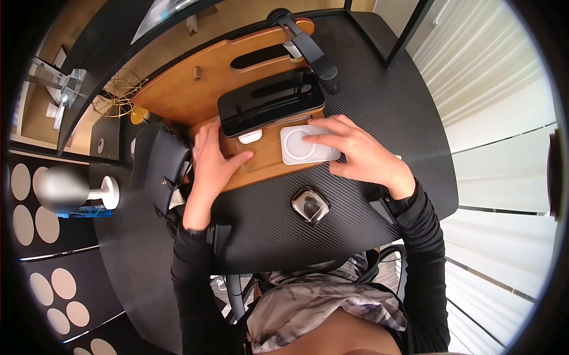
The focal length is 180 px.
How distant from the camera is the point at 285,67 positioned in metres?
0.238

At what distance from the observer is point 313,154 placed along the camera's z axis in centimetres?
28.9

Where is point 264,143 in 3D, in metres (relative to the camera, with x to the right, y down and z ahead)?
(-0.040, -0.057, 0.317)

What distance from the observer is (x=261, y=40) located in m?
0.169

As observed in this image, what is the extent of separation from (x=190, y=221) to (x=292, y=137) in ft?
0.698

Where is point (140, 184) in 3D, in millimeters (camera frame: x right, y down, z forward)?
(-289, 18, 271)

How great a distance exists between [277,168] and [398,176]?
19.4 cm

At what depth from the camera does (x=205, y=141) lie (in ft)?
0.874

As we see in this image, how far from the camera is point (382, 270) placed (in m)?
0.996

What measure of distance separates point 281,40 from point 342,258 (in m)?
0.441

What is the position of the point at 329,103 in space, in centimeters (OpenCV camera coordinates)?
(8.1, -13.9, 32.3)

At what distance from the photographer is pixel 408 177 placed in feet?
0.683

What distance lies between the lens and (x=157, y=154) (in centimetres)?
25.1

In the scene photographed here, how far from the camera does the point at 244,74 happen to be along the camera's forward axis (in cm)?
22.7

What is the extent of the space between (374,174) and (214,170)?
22.6 cm

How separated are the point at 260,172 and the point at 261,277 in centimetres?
35.6

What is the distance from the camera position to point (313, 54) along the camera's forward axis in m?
0.173
